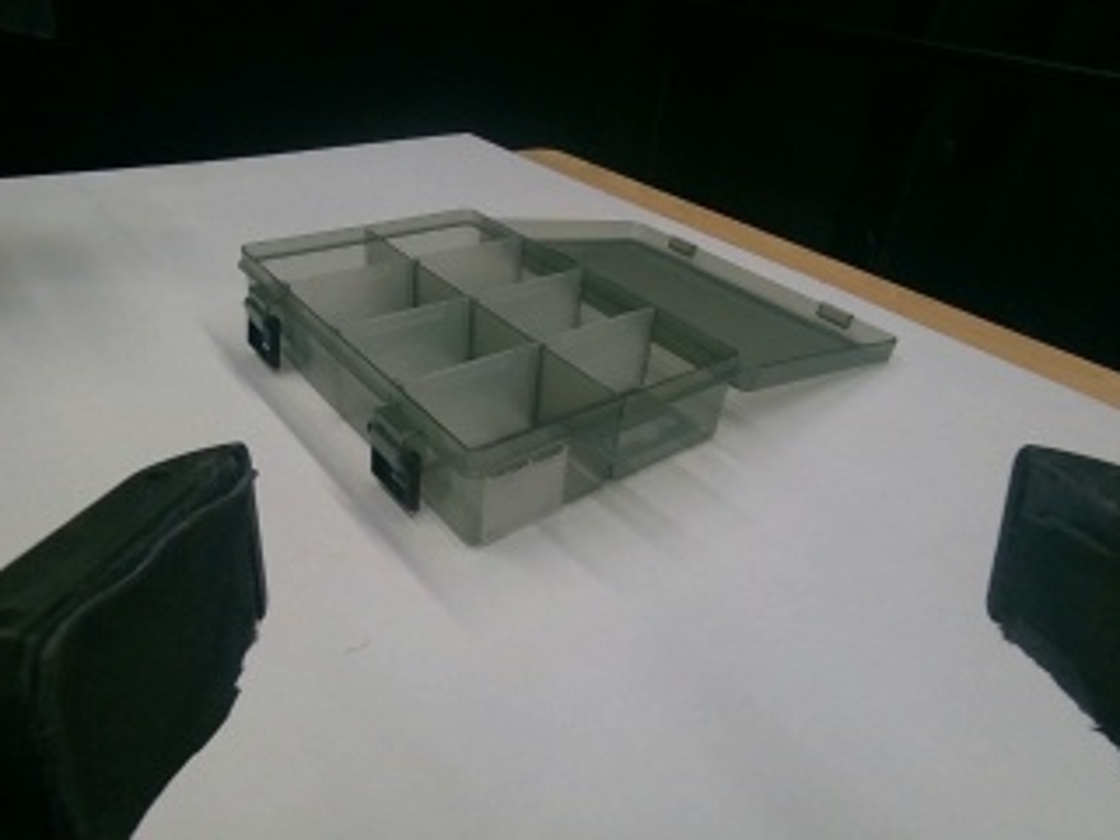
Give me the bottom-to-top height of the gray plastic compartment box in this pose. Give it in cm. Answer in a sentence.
The gray plastic compartment box rises 4 cm from the tabletop.
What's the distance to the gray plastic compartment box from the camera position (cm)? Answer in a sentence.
The gray plastic compartment box sits 29 cm from the camera.
